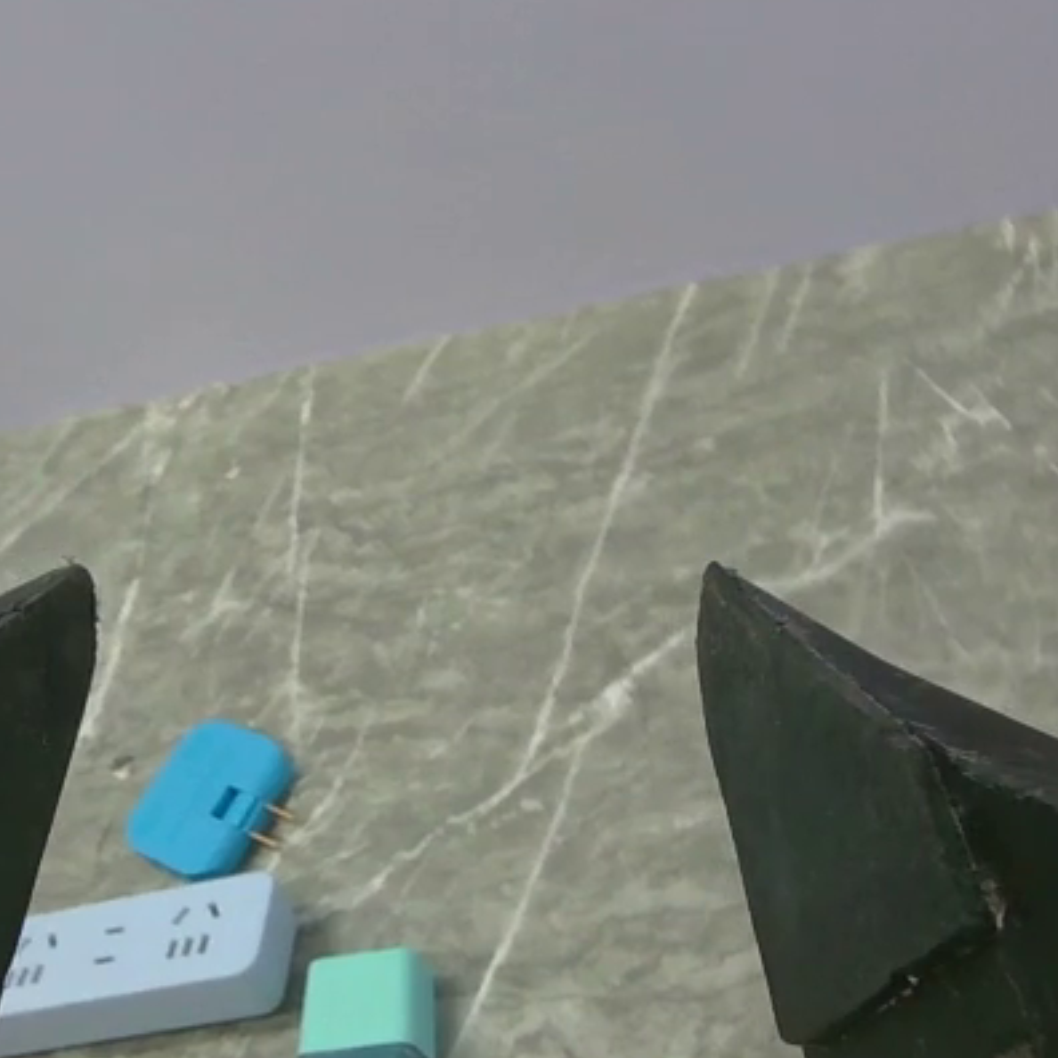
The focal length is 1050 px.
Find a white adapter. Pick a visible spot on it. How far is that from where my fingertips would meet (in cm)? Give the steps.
Where the fingertips would meet: pixel (388, 598), depth ≈ 14.9 cm
White adapter: pixel (183, 955), depth ≈ 37.4 cm
Ahead = object depth - fingertip depth = 37.4 - 14.9 = 22.5 cm
Right of the fingertips ≈ -8.2 cm
Down from the fingertips ≈ 15.6 cm
Straight-line distance = √(ahead² + right² + down²) = √(22.5² + (-8.2)² + 15.6²) = 28.6 cm
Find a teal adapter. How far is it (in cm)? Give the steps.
Location: (367, 1021)
Opposite edges: (303, 1031), (434, 1031)
Size in pixels = 434 - 303 = 131 px
Actual size ≈ 4.3 cm
Distance = focal length · actual size / size in pixels = 1050 · 4.3 / 131 = 34.5 cm
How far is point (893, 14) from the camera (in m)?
0.49
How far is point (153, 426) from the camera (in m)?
0.70
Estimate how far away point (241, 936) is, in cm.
37.1
